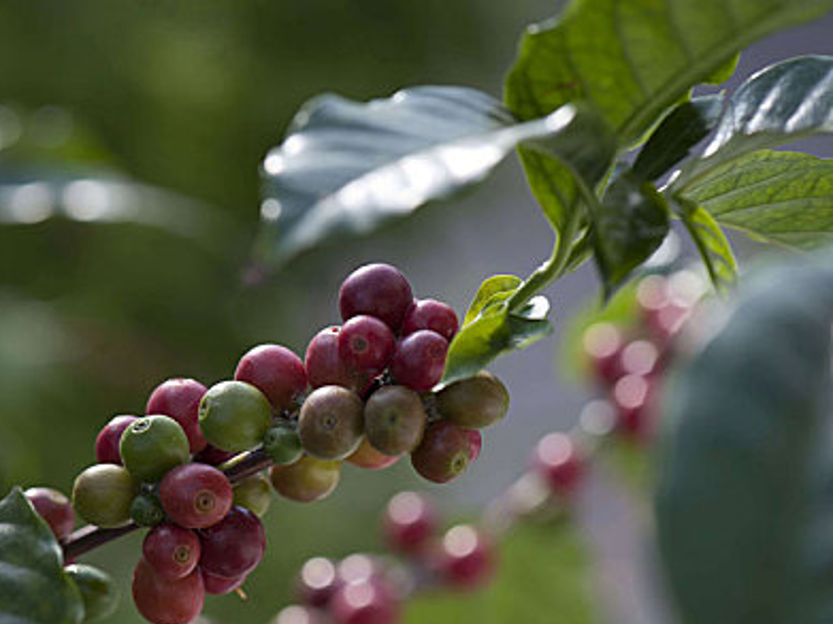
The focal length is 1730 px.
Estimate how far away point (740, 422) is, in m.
0.25
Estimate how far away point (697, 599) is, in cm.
24.7
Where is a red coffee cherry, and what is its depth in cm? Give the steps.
Location: (376, 294)
Endpoints: (339, 288), (412, 299)
Apparent size = sqrt((412 - 339)^2 + (299 - 288)^2) = 74 px
True size ≈ 1.4 cm
Distance = focal length * true size / apparent size = 1730 * 1.4 / 74 = 32.7 cm
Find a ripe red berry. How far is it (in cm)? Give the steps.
Location: (197, 495)
Endpoints: (160, 490), (233, 499)
Apparent size = sqrt((233 - 160)^2 + (499 - 490)^2) = 74 px
True size ≈ 1.4 cm
Distance = focal length * true size / apparent size = 1730 * 1.4 / 74 = 32.7 cm
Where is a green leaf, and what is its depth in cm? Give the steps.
Location: (386, 160)
Endpoints: (267, 199), (569, 109)
Apparent size = sqrt((569 - 267)^2 + (199 - 109)^2) = 315 px
True size ≈ 6.0 cm
Distance = focal length * true size / apparent size = 1730 * 6.0 / 315 = 33.0 cm
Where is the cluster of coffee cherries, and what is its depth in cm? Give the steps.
Location: (282, 439)
Endpoints: (99, 529), (456, 329)
Apparent size = sqrt((456 - 99)^2 + (529 - 329)^2) = 409 px
True size ≈ 7.8 cm
Distance = focal length * true size / apparent size = 1730 * 7.8 / 409 = 33.0 cm
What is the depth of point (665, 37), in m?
0.32
